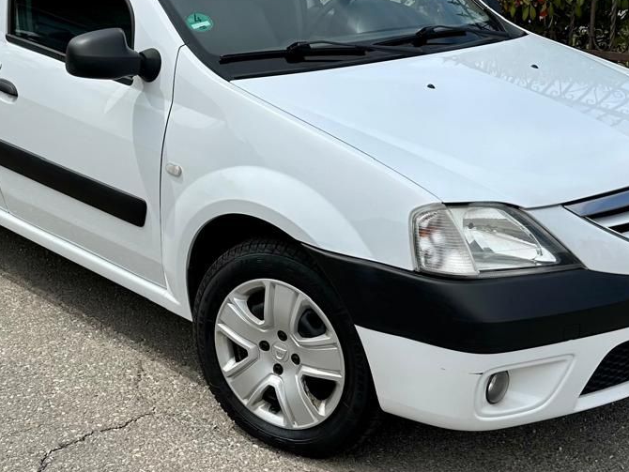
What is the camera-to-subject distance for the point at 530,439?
381cm

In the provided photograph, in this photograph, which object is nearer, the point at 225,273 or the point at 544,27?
the point at 225,273

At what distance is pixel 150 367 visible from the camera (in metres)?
4.28

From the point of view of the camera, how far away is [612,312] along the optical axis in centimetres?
324

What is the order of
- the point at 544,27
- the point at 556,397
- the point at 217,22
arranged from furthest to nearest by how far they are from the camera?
1. the point at 544,27
2. the point at 217,22
3. the point at 556,397

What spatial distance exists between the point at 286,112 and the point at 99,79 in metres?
0.79

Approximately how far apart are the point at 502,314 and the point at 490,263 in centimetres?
15

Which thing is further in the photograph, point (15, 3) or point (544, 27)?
point (544, 27)

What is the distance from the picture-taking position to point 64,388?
4.09 m

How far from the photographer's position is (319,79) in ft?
12.1

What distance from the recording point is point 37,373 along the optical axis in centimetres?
419

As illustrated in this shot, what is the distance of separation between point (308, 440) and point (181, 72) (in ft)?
4.09

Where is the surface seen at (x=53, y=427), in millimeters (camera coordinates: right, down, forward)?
(-873, 640, 3799)

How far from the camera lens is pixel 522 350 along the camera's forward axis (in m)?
3.15

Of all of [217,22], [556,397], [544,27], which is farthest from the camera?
[544,27]

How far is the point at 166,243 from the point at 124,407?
1.98 feet

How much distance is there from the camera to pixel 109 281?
5.05 m

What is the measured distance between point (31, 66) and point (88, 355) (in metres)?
1.13

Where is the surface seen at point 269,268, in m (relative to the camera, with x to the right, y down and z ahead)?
(-0.14, 0.10, 3.44)

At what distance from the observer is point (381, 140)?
330cm

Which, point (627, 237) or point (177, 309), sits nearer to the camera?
point (627, 237)

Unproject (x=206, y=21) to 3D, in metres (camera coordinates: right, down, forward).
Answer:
(-0.37, -0.74, 3.86)

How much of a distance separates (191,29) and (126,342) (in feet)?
4.45
